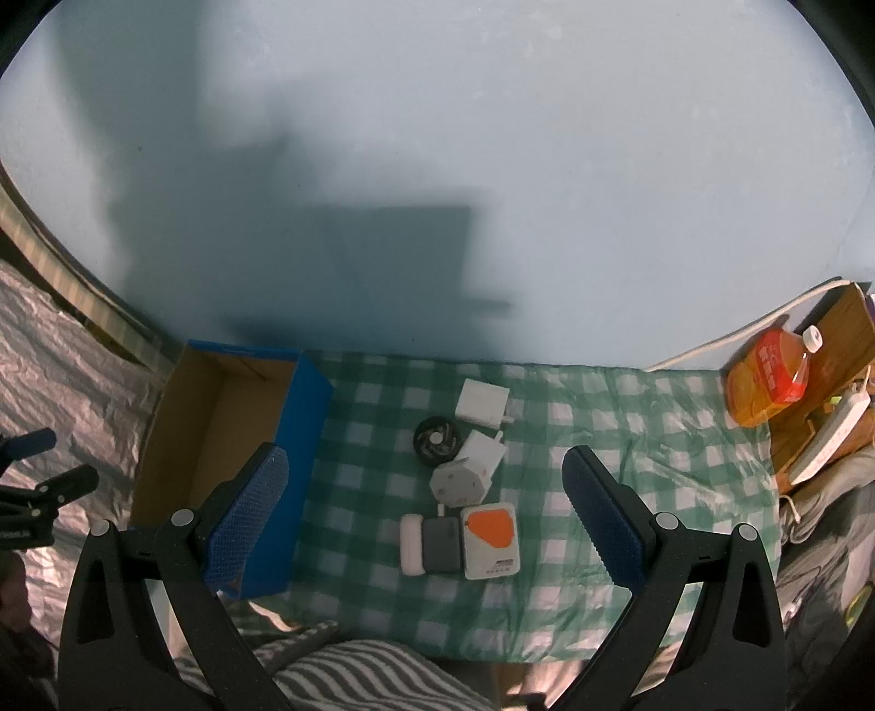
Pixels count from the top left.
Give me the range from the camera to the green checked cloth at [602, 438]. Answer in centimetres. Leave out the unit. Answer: 38.0
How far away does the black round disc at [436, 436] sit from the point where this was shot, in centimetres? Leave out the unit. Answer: 39.1
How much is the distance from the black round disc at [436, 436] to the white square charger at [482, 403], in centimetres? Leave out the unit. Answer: 6.8
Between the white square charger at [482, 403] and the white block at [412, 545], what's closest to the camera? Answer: white block
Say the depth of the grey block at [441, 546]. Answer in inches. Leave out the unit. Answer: 12.6
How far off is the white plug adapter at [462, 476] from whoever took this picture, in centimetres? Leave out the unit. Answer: 34.5
